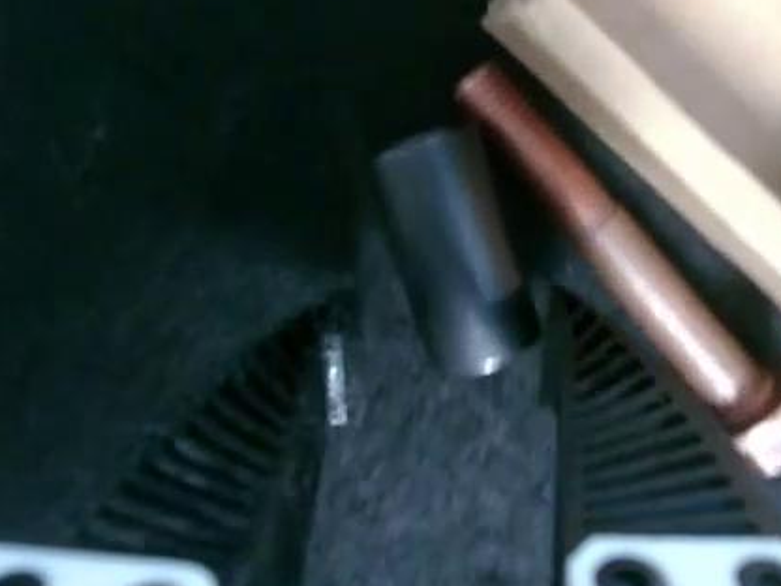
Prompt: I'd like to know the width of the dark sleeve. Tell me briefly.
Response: 16 millimeters or so.

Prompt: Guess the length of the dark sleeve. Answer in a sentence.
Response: It's about 36 millimeters long.

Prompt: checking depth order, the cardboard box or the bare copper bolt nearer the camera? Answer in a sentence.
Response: The cardboard box is nearer.

